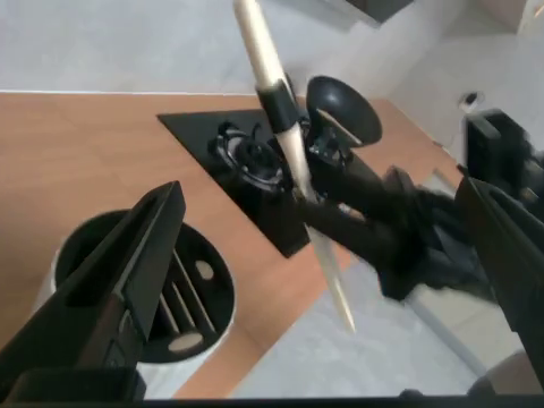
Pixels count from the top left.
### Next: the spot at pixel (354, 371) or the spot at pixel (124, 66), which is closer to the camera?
The spot at pixel (124, 66).

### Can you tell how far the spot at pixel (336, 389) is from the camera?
1.61 m.

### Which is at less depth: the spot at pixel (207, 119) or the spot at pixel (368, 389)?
The spot at pixel (207, 119).

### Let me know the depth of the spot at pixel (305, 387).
1.51 m.

